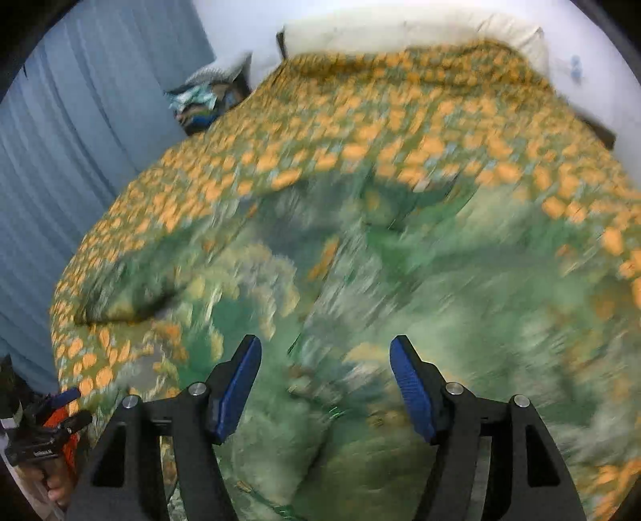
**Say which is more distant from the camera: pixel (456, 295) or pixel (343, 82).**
pixel (343, 82)

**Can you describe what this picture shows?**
A pair of black gripper jaws with blue pads reaches towards a bed spread with a patterned cover, while a curtain hangs on the left and a hand shows at the lower left edge.

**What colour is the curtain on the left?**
The curtain is a greyish blue.

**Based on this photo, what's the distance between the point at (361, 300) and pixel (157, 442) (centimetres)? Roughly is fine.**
17

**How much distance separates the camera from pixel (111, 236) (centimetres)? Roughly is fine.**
54

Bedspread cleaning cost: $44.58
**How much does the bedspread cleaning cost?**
The bedspread cleaning costs $44.58.

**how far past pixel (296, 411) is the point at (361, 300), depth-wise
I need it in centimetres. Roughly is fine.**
4

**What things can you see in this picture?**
I can see a bed with a patterned cover, a pale headboard or pillow, a curtain, a pile of fabric items beside the bed, gripper jaws and part of a hand.

